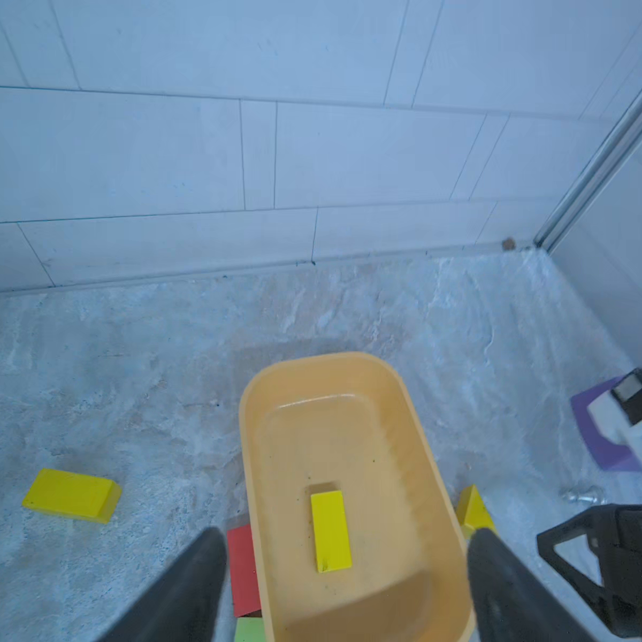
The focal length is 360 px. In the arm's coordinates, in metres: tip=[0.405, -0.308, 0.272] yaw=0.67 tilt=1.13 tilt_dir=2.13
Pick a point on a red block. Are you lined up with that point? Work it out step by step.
Red block: at (244, 585)
Going straight down, the gripper lands at: (285, 597)
Gap right in the image ~ -0.033 m
Gap up in the image ~ 0.007 m
Image right, in the arm's axes = (cos(yaw), sin(yaw)) = (cos(0.67), sin(0.67)) = (0.784, 0.621)
Image up, in the arm's axes = (-sin(yaw), cos(yaw)) = (-0.621, 0.784)
Move = gap right * image right + gap up * image up = -0.033 * (0.784, 0.621) + 0.007 * (-0.621, 0.784) = (-0.030, -0.015) m
Target = tip + move = (0.405, -0.308) + (-0.030, -0.015) = (0.375, -0.323) m
Length of the move = sqrt((-0.030)**2 + (-0.015)**2) = 0.034 m
Lined up (within 0.02 m)? 0.034 >= 0.02, so no
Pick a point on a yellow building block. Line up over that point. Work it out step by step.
Yellow building block: at (472, 516)
Going straight down, the gripper lands at: (285, 597)
Gap right in the image ~ 0.168 m
Gap up in the image ~ 0.059 m
Image right, in the arm's axes = (cos(yaw), sin(yaw)) = (cos(0.67), sin(0.67)) = (0.784, 0.621)
Image up, in the arm's axes = (-sin(yaw), cos(yaw)) = (-0.621, 0.784)
Move = gap right * image right + gap up * image up = 0.168 * (0.784, 0.621) + 0.059 * (-0.621, 0.784) = (0.095, 0.151) m
Target = tip + move = (0.405, -0.308) + (0.095, 0.151) = (0.500, -0.157) m
Length of the move = sqrt(0.095**2 + 0.151**2) = 0.178 m
Lined up already (within 0.02 m)? 0.178 >= 0.02, so no
